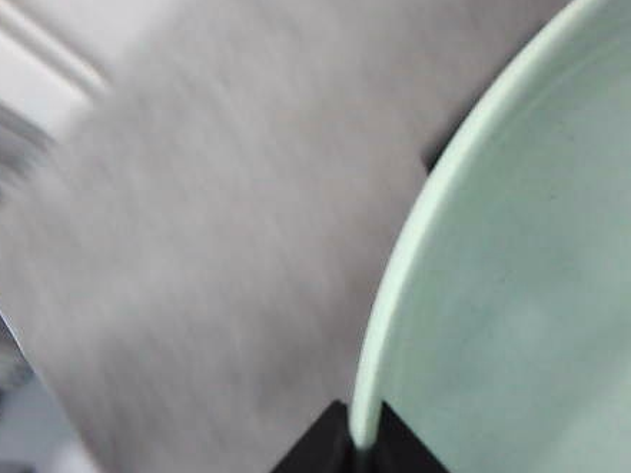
> What's the straight distance from the surface at (573, 255) over to the surface at (318, 16)? Say it as you would aloud.
Five hundred forty-three millimetres.
> Between the surface at (573, 255) and the surface at (437, 67), how much farther out is the latter? Say it as you would aloud.
Three hundred ninety-eight millimetres.
> Which is nearer to us in this shot, the surface at (441, 386) or the surface at (223, 243)?
The surface at (441, 386).
> How far is the surface at (437, 67) to the surface at (441, 386)? Say it as you would aloud.
Four hundred forty-nine millimetres.
